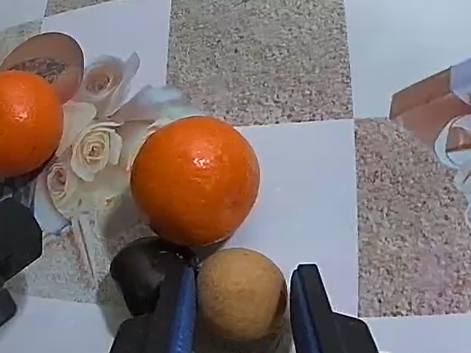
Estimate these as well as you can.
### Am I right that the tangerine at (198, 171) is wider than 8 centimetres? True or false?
false

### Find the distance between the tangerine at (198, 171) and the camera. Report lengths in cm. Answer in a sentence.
I'd say 12.2 centimetres.

